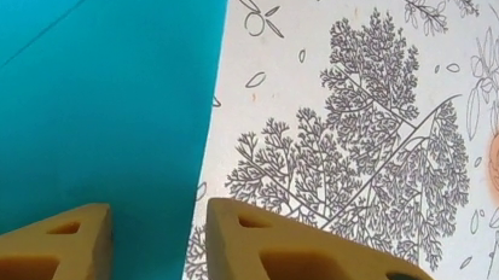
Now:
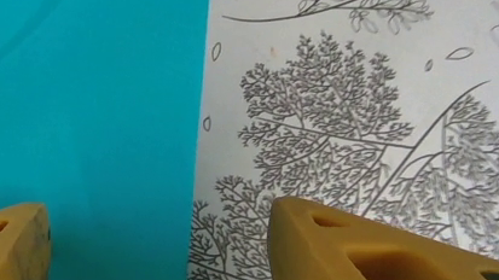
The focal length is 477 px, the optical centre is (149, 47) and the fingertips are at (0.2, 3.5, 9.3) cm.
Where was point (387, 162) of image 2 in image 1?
[400, 133]
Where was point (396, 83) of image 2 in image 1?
[418, 75]
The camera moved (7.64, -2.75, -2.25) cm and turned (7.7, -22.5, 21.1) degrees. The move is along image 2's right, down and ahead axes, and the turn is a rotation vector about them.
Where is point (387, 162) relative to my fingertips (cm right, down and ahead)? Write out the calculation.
Match in image 1: (400, 133)
Lens distortion: small
Without the rotation = (400, 133) rotated by (-7.7, 22.5, -21.1) degrees = (770, 65)
Shift in x = 770 − 387 = 383 px
Pixels from centre = 770 − 149 = 621 px
Depth = (focal length × move right − pixels from centre × move ahead) / shift = (477 × 7.64 − 621 × (-2.25)) / 383 = (3644.28 − (-1397.25)) / 383 = 5041.53 / 383 = 13.2 cm
Right of the camera = (x − centre x) × depth / focal length = (387 − 149) × 13.2 / 477 = 6.6 cm
Down from the camera = (y − centre y) × depth / focal length = (162 − 47) × 13.2 / 477 = 3.2 cm
From the fingertips = (right, down, depth) − fingertips = (6.6, 3.2, 13.2) − (0.2, 3.5, 9.3) = (6.4, -0.3, 3.9) cm
Would closing now pinch that exact spot? no
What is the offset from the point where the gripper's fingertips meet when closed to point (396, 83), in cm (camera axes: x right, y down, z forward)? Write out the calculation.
Match in image 1: (418, 75)
Lens distortion: small
Without the rotation = (418, 75) rotated by (-7.7, 22.5, -21.1) degrees = (756, -21)
Shift in x = 756 − 396 = 360 px
Pixels from centre = 756 − 149 = 607 px
Depth = (focal length × move right − pixels from centre × move ahead) / shift = (477 × 7.64 − 607 × (-2.25)) / 360 = (3644.28 − (-1365.75)) / 360 = 5010.03 / 360 = 13.9 cm
Right of the camera = (x − centre x) × depth / focal length = (396 − 149) × 13.9 / 477 = 7.2 cm
Down from the camera = (y − centre y) × depth / focal length = (83 − 47) × 13.9 / 477 = 1.0 cm
From the fingertips = (right, down, depth) − fingertips = (7.2, 1.0, 13.9) − (0.2, 3.5, 9.3) = (7.0, -2.5, 4.6) cm
Would closing now pinch that exact spot? no
